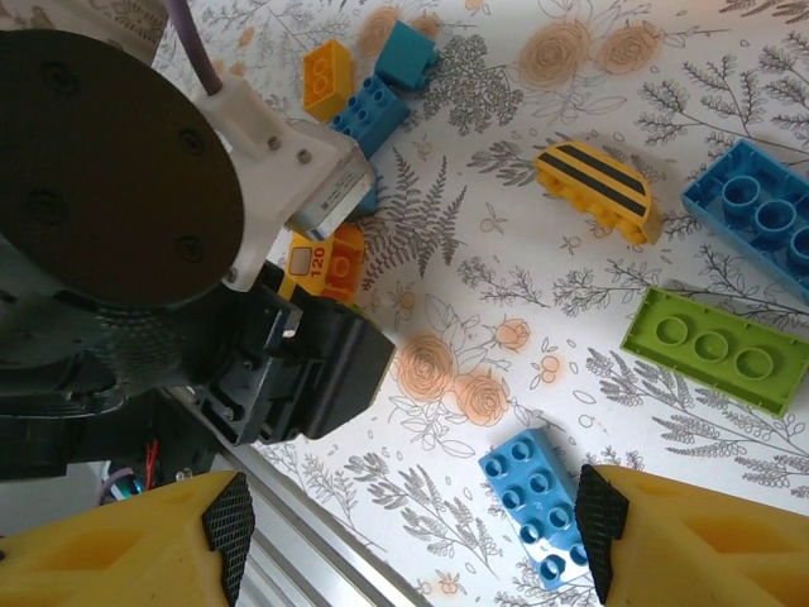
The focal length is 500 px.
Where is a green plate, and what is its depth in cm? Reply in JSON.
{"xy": [714, 348], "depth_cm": 20.4}
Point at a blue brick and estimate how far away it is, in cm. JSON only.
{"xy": [759, 208], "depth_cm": 19.3}
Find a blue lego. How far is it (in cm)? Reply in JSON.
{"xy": [544, 500], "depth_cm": 22.3}
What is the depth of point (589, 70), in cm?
26.6
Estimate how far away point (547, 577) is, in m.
0.213
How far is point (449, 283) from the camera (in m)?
0.293
